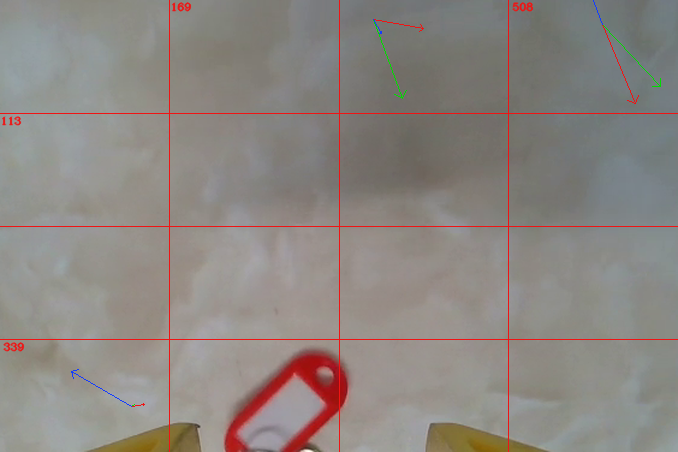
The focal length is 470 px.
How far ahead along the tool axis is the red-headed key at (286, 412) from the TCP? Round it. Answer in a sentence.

In the pointing direction, the distance still to close between the jaws and the red-headed key at (286, 412) is 5 cm.

